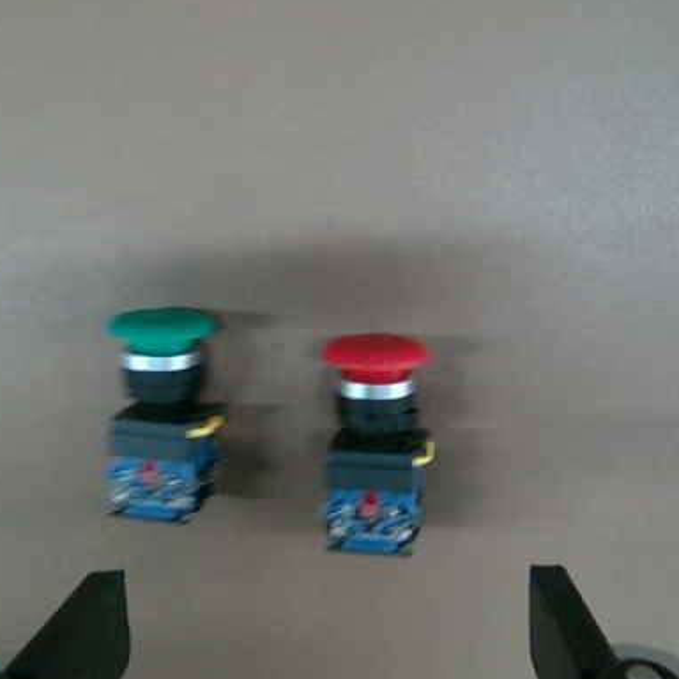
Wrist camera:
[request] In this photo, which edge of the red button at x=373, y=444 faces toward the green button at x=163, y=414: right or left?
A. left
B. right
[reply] A. left
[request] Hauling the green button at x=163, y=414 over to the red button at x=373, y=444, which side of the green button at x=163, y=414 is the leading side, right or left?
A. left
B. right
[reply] B. right
